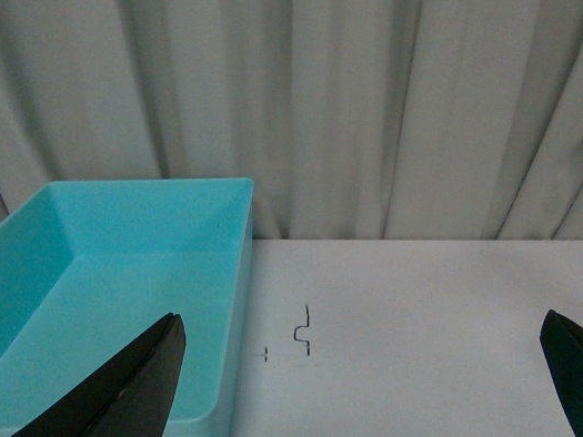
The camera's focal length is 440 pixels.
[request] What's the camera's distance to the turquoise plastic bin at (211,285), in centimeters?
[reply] 50.5
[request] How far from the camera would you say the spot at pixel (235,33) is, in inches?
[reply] 17.8
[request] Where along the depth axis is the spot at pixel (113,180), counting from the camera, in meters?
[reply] 0.547
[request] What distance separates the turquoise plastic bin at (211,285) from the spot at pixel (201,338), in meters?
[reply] 0.078
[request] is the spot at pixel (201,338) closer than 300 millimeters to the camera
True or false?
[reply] false
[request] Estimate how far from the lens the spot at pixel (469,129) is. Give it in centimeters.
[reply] 48.8
